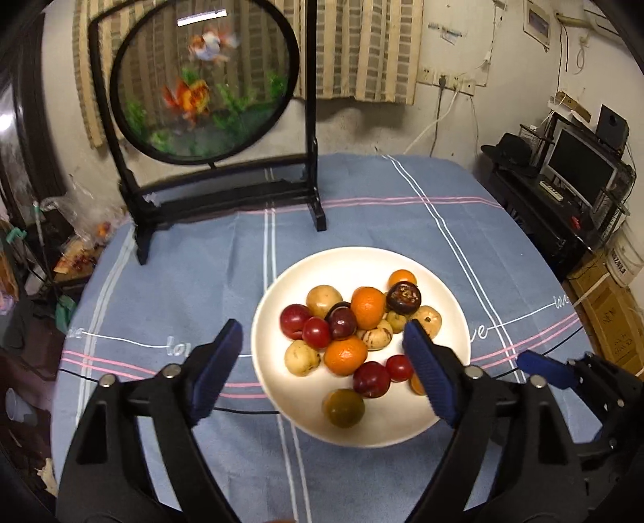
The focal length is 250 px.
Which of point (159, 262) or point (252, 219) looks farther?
point (252, 219)

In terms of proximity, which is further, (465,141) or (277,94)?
(465,141)

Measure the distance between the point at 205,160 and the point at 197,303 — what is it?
0.23 m

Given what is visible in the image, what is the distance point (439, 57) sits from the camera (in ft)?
2.40

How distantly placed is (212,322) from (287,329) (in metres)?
0.11

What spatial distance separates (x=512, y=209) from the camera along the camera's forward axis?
1120mm

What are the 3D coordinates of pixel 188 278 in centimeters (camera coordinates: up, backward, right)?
(-3.6, -33.9, -20.5)

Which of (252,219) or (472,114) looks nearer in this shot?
(252,219)

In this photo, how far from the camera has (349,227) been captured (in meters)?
0.42

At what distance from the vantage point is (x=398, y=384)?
0.788ft

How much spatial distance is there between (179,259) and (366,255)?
11.88 inches

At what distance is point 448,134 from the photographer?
100.4 centimetres

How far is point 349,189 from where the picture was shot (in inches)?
19.36

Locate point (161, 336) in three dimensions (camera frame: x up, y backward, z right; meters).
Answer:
(-0.109, -0.267, -0.214)

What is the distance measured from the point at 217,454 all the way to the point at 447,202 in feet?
1.85

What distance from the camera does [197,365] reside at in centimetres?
7.7

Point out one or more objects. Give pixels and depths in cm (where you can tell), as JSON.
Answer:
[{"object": "dark brown fruit", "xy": [404, 297], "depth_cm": 26.8}, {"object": "white plate", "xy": [402, 420], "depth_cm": 20.6}, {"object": "monitor", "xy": [579, 165]}, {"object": "round goldfish screen", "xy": [203, 80], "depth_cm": 26.0}]

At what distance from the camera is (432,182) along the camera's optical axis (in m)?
0.51
